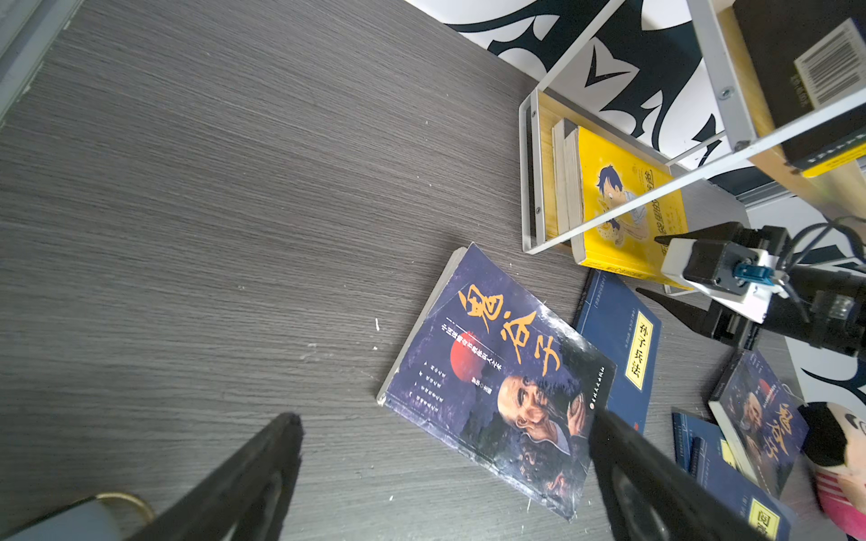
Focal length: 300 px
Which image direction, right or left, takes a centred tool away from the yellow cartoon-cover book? left
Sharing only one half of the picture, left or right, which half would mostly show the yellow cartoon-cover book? right
